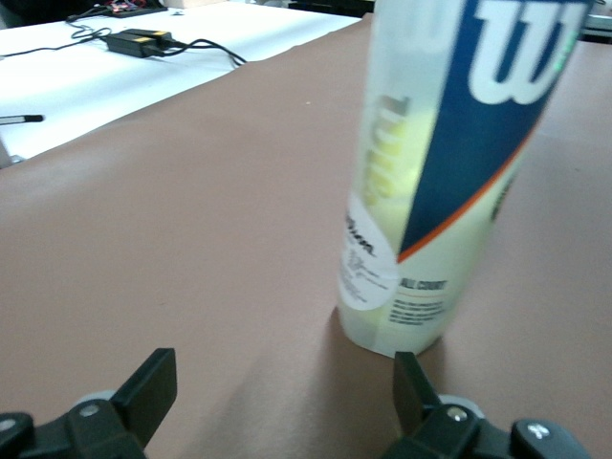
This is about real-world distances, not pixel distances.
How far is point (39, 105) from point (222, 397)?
Just about 57.1 cm.
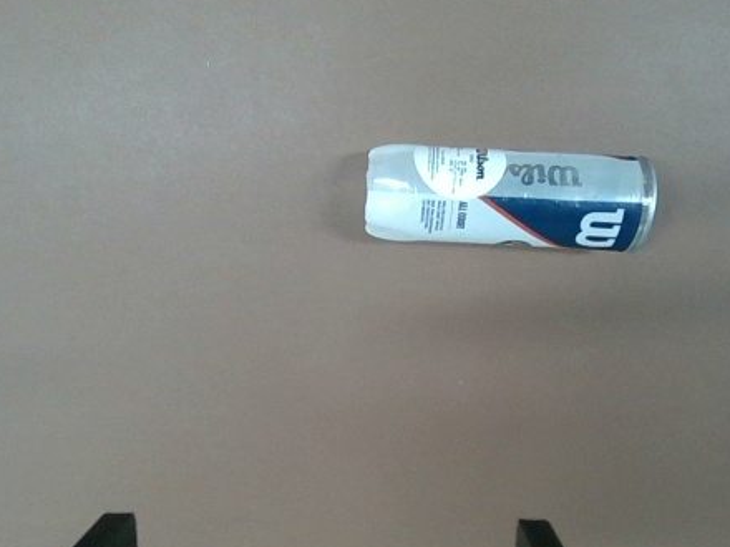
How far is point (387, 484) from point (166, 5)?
Just about 46.4 cm.
